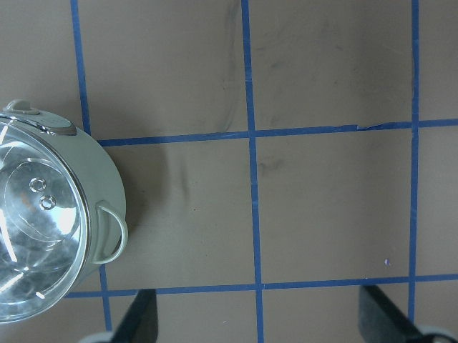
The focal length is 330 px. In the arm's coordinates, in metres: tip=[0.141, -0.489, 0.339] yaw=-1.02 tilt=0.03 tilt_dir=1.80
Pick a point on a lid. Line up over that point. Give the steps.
Lid: pixel (44, 232)
Spot straight below the gripper: (246, 191)
Error right in the image ≈ -0.276 m
Error up in the image ≈ -0.045 m
Image right, in the arm's axes = (cos(yaw), sin(yaw)) = (cos(-1.02), sin(-1.02)) = (0.523, -0.852)
Image up, in the arm's axes = (-sin(yaw), cos(yaw)) = (0.852, 0.523)
Move = error right * image right + error up * image up = -0.276 * (0.523, -0.852) + (-0.045) * (0.852, 0.523) = (-0.183, 0.212) m
New position = tip + move = (0.141, -0.489) + (-0.183, 0.212) = (-0.042, -0.277) m
Length of the move = sqrt((-0.183)^2 + 0.212^2) = 0.280 m
Lined up before the move (within 0.02 m)? 0.280 >= 0.02, so no
